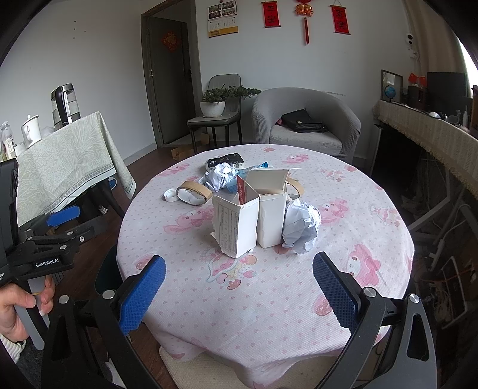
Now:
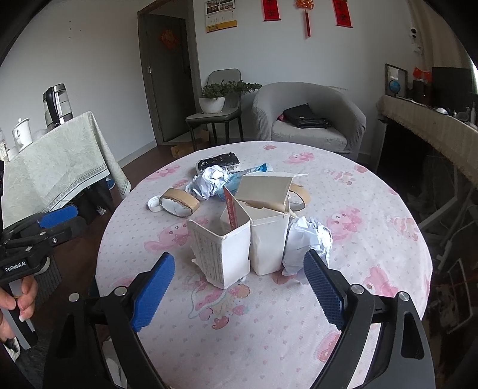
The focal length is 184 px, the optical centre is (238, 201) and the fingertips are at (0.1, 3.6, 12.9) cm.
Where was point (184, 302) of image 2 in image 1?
[202, 270]
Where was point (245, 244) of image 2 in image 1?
[255, 217]
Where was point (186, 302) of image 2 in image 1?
[204, 270]
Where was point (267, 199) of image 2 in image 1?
[269, 186]
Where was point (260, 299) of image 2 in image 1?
[265, 266]
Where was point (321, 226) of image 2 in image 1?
[311, 207]
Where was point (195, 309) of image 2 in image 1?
[212, 275]
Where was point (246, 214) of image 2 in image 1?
[255, 192]
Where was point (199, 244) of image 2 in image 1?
[220, 216]
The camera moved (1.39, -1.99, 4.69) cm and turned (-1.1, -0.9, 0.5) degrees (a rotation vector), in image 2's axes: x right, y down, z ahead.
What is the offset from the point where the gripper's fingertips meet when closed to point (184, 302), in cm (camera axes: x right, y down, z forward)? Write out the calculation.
Match in image 1: (202, 270)
Lens distortion: too large to triangulate
Depth ≈ 14.4 cm
Right of the camera ≈ -4.9 cm
Down from the camera ≈ 9.2 cm
Offset = (right, down, depth) − fingertips = (-4.9, 9.2, 14.4) − (0.1, 3.6, 12.9) = (-5.0, 5.6, 1.5) cm
Is that point where the fingertips would close? no
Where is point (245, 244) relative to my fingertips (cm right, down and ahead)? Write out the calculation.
Match in image 1: (255, 217)
Lens distortion: small
Without the rotation = (255, 217) rotated by (1.1, 0.9, -0.5) degrees = (258, 213)
Disparity in y = 213 − 244 = -31 px
Pixels from centre = 213 − 201 = 12 px
Depth = (focal length × move down − pixels from centre × move ahead) ÷ disparity = (184 × (-1.99) − 12 × 4.69) ÷ (-31) = (-366.16 − 56.28) ÷ (-31) = -422.44 ÷ (-31) = 13.6 cm
Right of the camera = (x − centre x) × depth ÷ focal length = (245 − 238) × 13.6 ÷ 184 = 0.5 cm
Down from the camera = (y − centre y) × depth ÷ focal length = (244 − 201) × 13.6 ÷ 184 = 3.2 cm
Offset = (right, down, depth) − fingertips = (0.5, 3.2, 13.6) − (0.1, 3.6, 12.9) = (0.4, -0.4, 0.7) cm
Is that point where the fingertips would close? maybe
